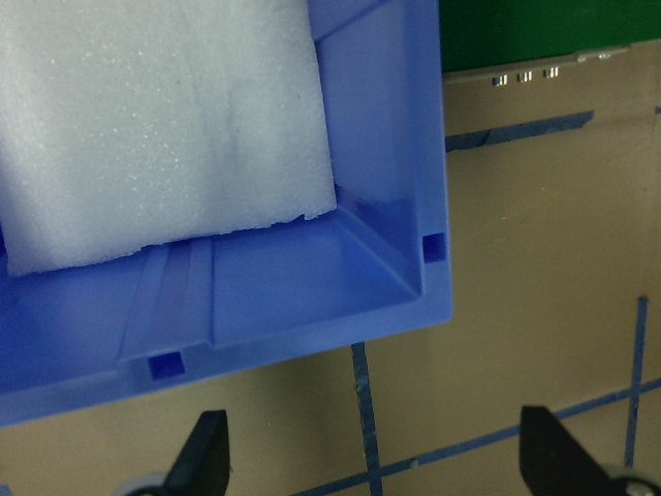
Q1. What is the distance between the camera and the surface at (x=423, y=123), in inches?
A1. Approximately 6.0 in.

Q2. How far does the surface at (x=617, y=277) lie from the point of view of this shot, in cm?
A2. Approximately 37.2 cm.

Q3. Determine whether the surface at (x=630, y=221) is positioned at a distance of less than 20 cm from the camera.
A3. No.

